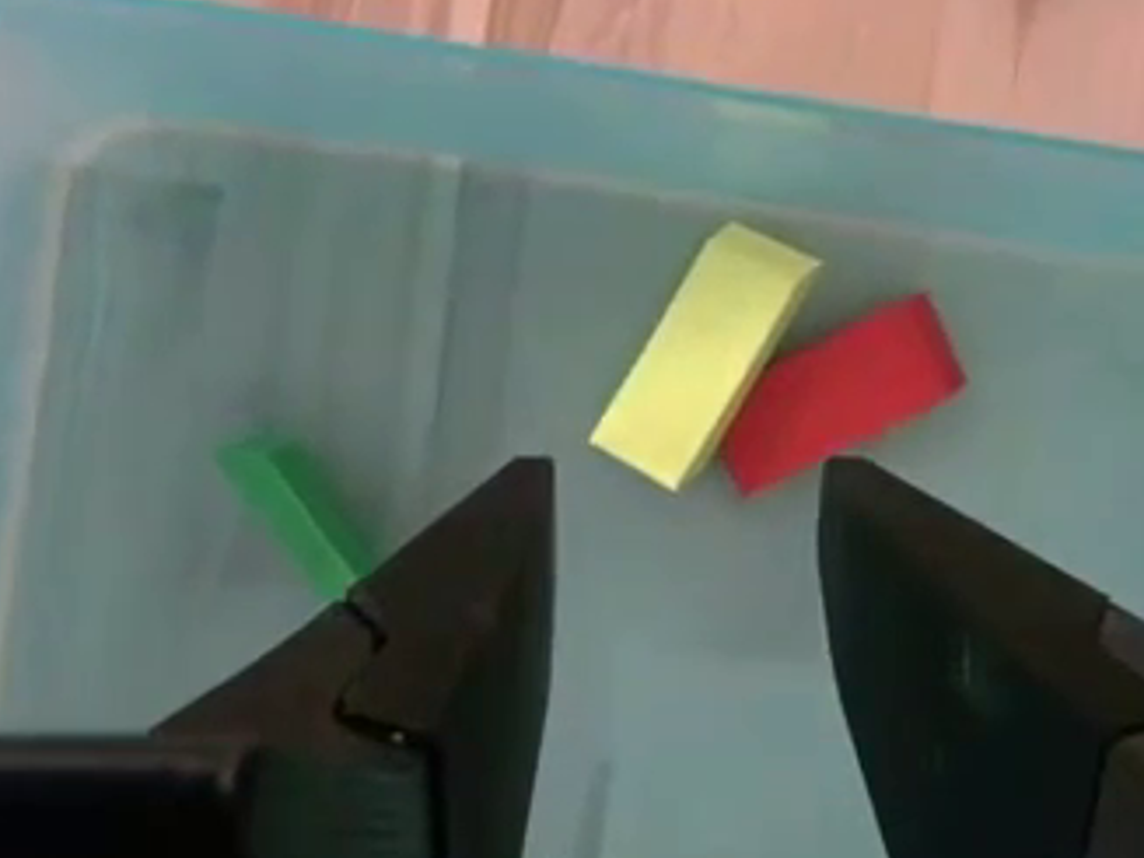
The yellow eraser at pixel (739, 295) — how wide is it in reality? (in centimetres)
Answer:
1.9 centimetres
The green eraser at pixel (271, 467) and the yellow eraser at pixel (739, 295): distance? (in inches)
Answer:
3.5 inches
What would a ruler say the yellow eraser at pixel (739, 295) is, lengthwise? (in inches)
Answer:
1.9 inches
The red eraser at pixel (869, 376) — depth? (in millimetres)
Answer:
218 millimetres
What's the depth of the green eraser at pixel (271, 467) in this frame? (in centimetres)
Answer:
20.0 centimetres
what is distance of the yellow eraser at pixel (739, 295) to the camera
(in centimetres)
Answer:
20.8 centimetres
